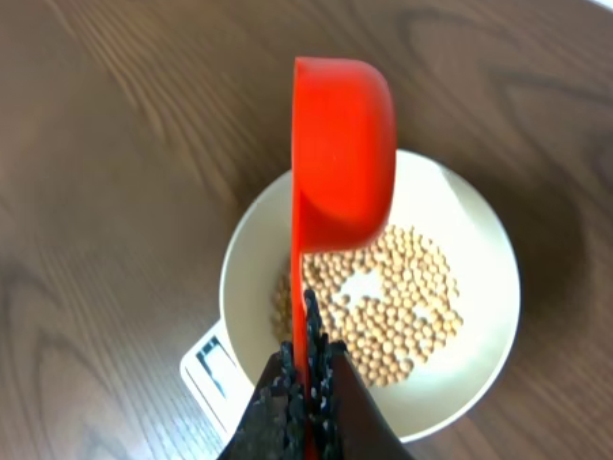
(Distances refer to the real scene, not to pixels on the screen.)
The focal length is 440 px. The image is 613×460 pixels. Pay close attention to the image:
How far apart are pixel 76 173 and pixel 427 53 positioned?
1.218ft

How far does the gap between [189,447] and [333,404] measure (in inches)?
12.91

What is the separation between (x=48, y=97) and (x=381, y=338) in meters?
0.474

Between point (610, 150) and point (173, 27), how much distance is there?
1.440ft

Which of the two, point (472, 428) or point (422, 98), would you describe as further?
point (422, 98)

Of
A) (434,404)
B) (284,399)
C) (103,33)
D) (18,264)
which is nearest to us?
(284,399)

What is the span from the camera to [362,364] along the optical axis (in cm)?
28.7

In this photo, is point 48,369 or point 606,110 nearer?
point 606,110

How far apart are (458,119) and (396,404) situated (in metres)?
0.233

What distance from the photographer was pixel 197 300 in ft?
1.250

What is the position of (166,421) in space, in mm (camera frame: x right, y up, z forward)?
(-115, -156, 357)

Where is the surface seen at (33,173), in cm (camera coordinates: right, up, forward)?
(-30.3, 6.3, 47.9)

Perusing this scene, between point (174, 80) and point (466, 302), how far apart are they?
364 millimetres

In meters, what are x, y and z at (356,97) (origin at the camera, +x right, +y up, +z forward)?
(0.013, 0.035, 0.116)

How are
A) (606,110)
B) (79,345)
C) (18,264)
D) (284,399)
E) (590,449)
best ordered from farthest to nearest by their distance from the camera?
(18,264) → (79,345) → (606,110) → (590,449) → (284,399)

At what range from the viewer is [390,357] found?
0.933 feet

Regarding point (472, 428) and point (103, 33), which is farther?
point (103, 33)

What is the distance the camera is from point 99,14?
528 millimetres

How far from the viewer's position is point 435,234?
0.293 m

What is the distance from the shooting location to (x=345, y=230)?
0.115m

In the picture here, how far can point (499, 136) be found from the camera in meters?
0.354

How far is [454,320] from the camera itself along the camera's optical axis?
281mm

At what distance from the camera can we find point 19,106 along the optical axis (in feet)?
1.698
